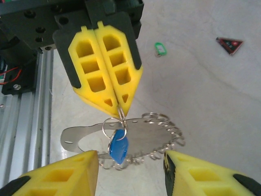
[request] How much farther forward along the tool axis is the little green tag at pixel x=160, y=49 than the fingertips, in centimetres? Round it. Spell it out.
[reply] Thirty-six centimetres
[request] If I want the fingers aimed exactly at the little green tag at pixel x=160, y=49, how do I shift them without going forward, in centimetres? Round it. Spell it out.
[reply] Right eight centimetres and up zero centimetres
